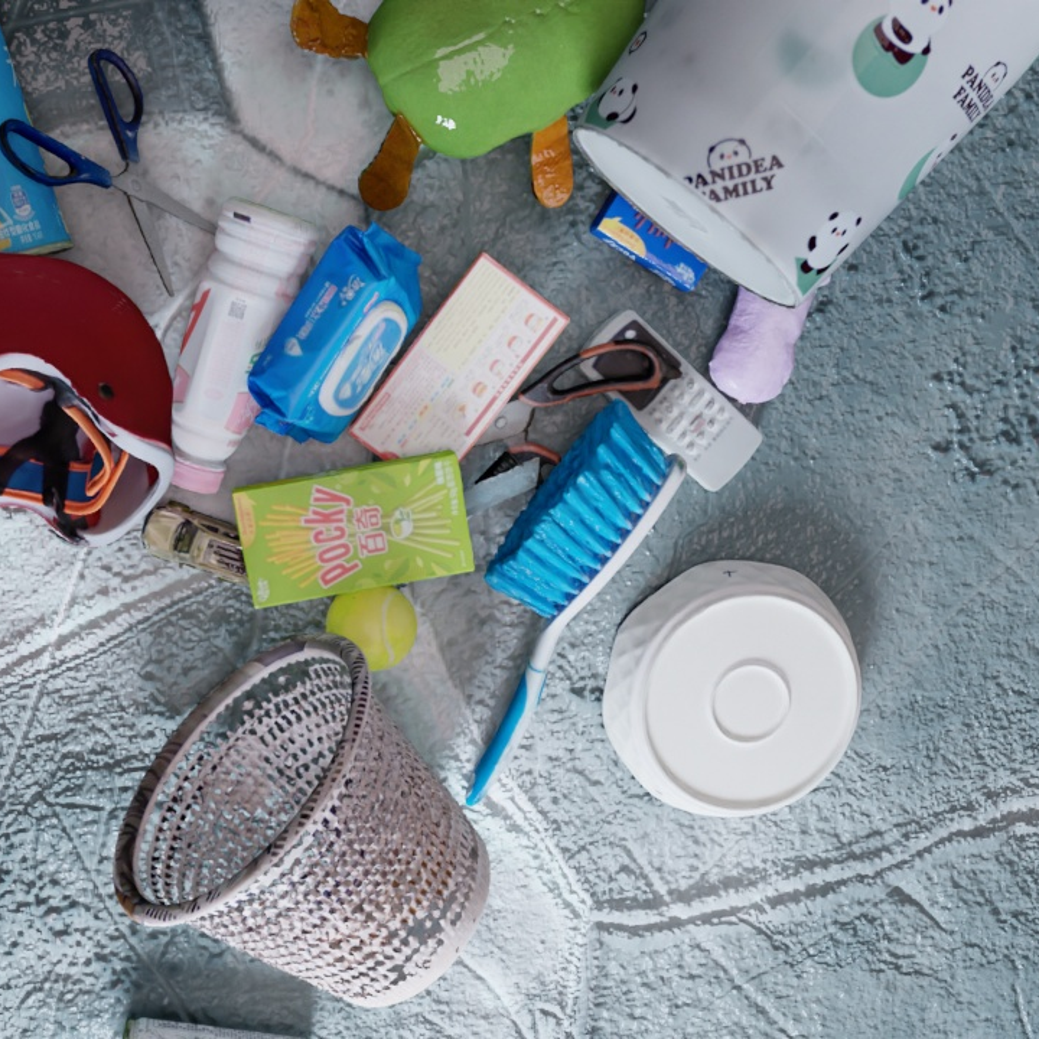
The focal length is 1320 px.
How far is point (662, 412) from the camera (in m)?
0.959
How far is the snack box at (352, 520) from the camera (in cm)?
91.4
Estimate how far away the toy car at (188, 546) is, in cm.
93.8
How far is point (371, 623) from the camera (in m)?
0.915
